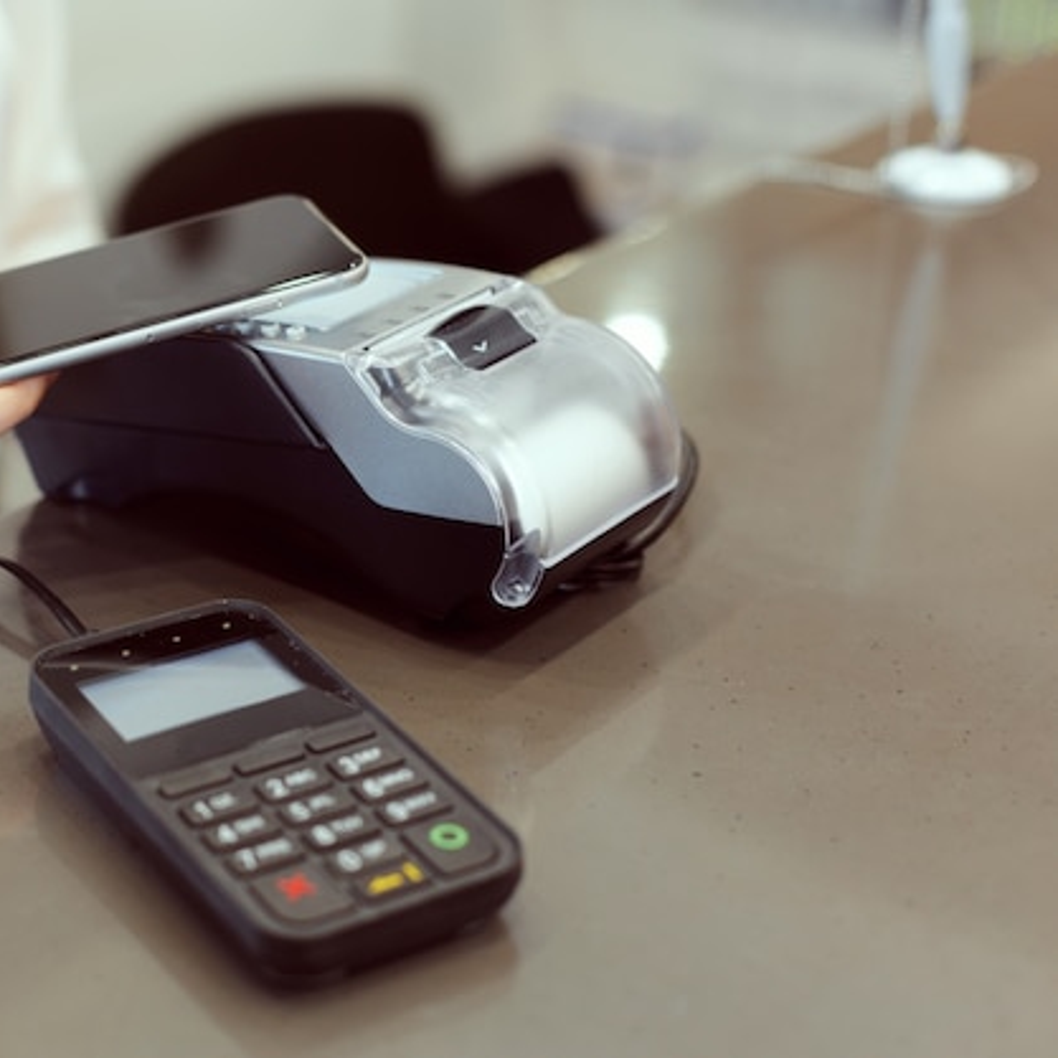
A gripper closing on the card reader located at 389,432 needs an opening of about 9.2 cm.
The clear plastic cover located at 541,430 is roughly 8.0 cm across.
